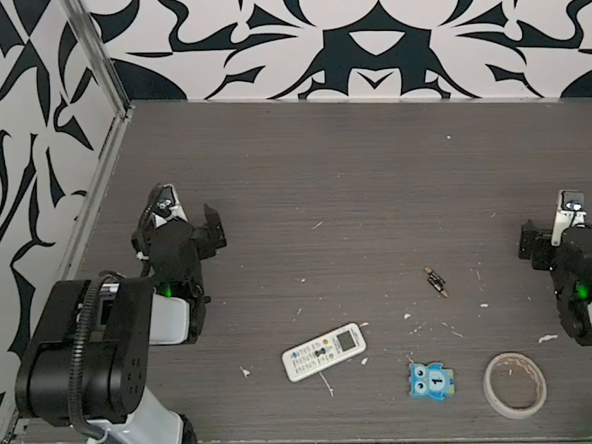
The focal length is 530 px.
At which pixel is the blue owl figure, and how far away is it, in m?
(435, 380), 0.828 m
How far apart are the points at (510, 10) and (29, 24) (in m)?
0.912
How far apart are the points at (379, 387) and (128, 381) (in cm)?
46.3
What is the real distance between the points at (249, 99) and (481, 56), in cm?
53.9
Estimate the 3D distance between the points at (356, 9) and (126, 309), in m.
0.767
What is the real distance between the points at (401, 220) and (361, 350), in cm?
26.7
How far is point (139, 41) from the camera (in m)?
1.131
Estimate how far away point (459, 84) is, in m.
1.255
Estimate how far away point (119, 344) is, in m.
0.476
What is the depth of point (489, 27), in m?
1.127
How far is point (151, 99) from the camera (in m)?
1.259
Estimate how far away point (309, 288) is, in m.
0.948
